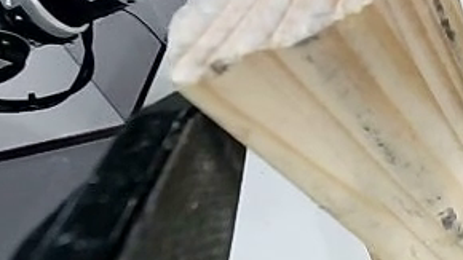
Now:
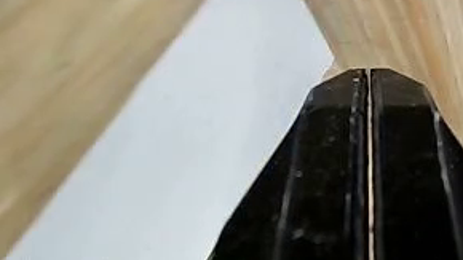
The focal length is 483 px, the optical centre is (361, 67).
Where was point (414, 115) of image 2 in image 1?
on the gripper
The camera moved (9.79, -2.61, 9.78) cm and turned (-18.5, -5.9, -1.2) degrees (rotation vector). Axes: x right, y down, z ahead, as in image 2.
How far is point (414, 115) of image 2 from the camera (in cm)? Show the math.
In image 1: it moves with the camera, so can't triangulate
Depth by eye ≈ 7.5 cm
